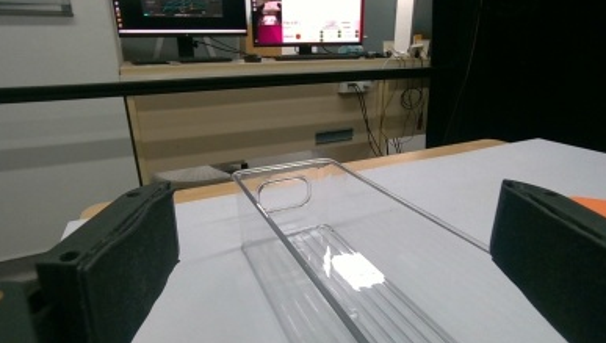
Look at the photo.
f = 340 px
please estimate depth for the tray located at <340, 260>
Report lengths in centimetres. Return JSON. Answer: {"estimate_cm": 29.6}
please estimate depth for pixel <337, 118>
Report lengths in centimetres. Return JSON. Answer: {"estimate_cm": 172.3}
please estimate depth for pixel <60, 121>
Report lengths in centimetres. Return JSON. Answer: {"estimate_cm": 119.6}
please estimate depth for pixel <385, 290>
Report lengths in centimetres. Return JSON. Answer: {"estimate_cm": 25.9}
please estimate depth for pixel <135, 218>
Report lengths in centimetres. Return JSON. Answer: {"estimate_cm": 7.3}
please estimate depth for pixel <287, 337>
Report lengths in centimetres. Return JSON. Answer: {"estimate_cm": 21.7}
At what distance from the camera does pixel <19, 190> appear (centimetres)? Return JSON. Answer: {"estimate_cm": 120.8}
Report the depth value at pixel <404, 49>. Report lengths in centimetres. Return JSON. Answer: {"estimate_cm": 206.6}
